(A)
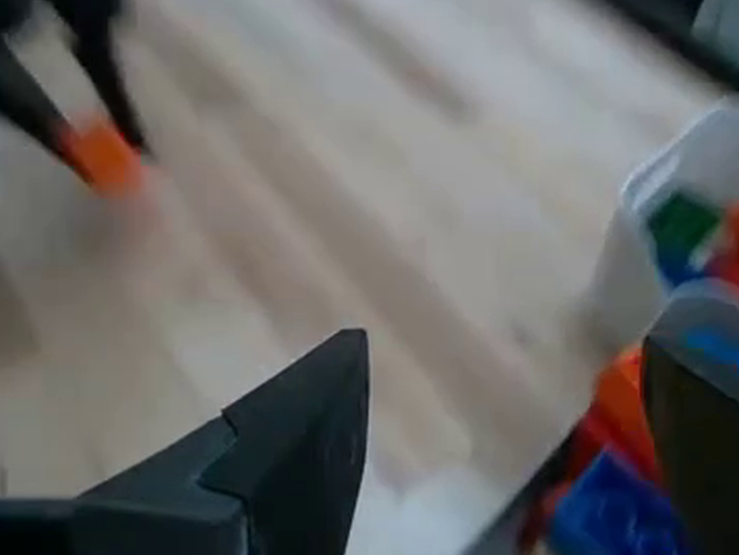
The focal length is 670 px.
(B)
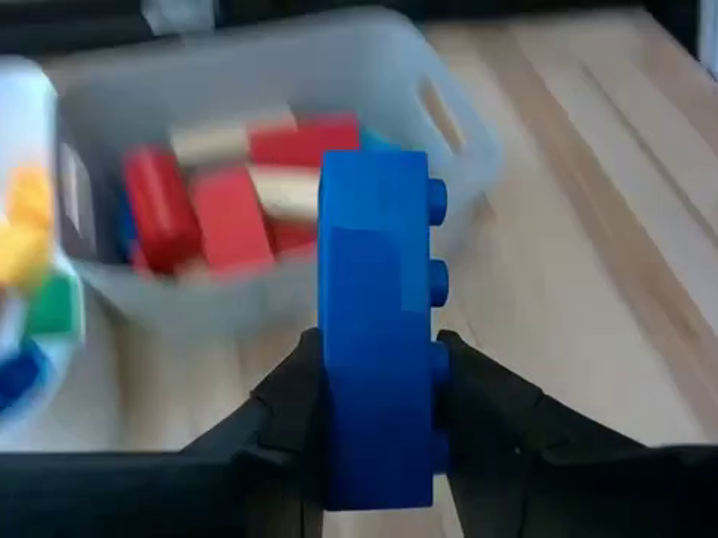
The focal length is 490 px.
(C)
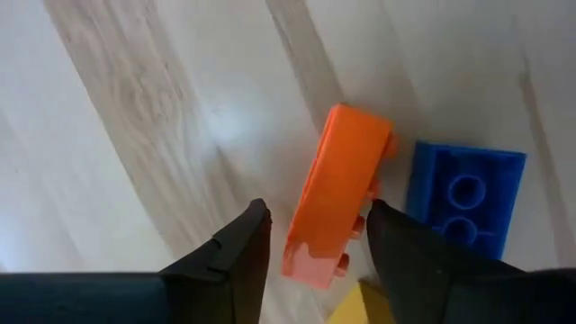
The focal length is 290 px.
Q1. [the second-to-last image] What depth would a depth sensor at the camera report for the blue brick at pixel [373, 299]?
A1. 8.5 cm

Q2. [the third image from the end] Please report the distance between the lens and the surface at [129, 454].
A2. 29.2 cm

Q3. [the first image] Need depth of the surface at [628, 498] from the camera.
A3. 21.9 cm

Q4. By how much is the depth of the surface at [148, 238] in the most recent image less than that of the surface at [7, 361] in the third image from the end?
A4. 17.7 cm

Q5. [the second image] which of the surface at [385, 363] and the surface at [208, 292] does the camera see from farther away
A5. The surface at [208, 292]

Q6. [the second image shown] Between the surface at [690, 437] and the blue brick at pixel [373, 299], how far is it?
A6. 23.4 cm

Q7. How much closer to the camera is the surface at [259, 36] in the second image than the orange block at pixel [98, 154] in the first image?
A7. 7.5 cm

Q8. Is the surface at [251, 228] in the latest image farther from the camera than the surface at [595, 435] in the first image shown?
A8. No

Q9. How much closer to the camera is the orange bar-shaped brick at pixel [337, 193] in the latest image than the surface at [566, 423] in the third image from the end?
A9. 21.0 cm

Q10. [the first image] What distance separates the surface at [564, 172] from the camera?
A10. 41.8 cm

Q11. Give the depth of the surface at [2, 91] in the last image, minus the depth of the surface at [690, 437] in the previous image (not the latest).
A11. -11.1 cm

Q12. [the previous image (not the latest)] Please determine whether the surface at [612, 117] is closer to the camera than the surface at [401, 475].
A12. No

